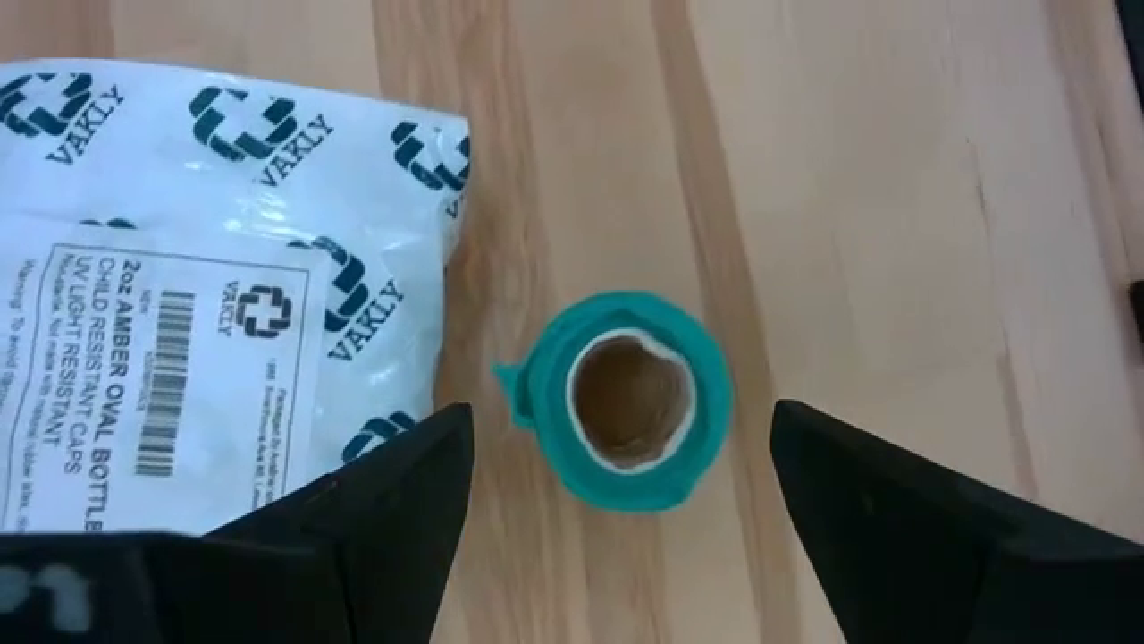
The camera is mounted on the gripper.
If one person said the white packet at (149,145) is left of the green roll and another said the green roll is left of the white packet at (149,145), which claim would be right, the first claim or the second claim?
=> the first claim
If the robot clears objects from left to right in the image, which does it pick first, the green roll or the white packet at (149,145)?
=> the white packet
